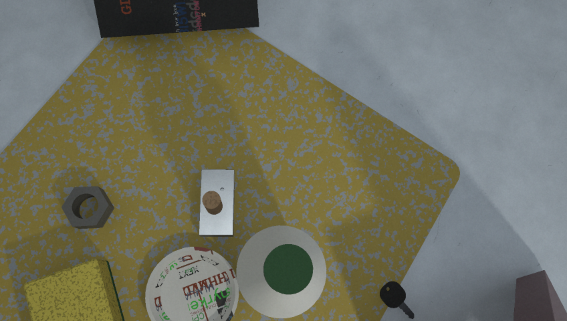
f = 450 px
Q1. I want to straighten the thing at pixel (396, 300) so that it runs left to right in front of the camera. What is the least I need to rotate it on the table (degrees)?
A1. 50 deg

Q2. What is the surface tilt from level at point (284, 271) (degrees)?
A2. 0 deg

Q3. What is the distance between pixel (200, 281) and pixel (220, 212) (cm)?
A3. 7.0 cm

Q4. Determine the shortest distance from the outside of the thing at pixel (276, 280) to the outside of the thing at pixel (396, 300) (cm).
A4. 7.8 cm

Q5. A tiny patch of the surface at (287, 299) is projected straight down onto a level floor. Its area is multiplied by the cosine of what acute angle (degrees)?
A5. 62 deg

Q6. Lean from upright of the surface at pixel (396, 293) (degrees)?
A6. 90 deg

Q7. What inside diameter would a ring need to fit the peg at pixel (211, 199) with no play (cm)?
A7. 1.7 cm

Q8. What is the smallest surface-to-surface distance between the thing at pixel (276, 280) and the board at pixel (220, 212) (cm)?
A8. 2.1 cm

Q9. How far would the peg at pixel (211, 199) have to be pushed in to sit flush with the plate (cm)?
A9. 3.8 cm

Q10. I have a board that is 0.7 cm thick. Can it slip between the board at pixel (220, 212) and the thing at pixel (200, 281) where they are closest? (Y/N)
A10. Y

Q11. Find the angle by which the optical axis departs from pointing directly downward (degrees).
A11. 16 deg

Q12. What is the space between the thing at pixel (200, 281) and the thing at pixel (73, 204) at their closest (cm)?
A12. 6.9 cm

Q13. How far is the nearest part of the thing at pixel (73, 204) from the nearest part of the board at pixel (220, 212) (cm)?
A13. 8.7 cm

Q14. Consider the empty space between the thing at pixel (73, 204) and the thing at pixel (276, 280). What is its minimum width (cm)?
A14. 14.0 cm

